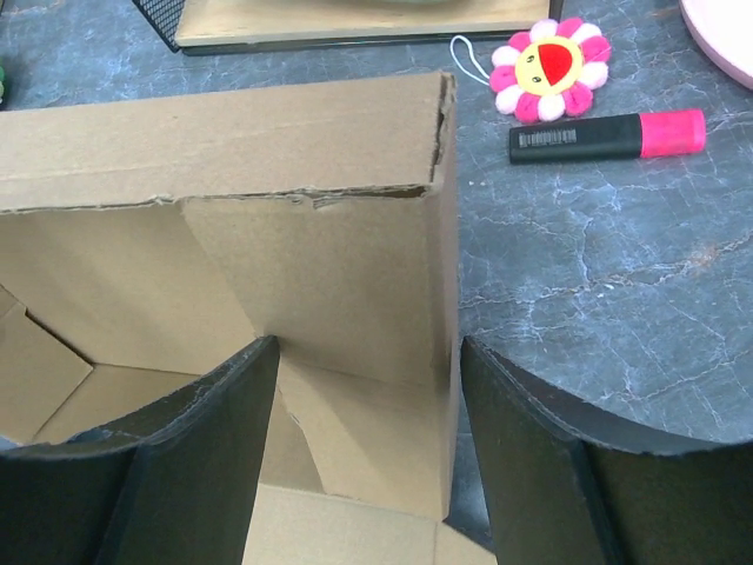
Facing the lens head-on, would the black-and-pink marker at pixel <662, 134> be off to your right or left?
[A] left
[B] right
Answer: A
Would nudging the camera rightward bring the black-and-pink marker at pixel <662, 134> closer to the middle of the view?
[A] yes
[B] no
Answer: A
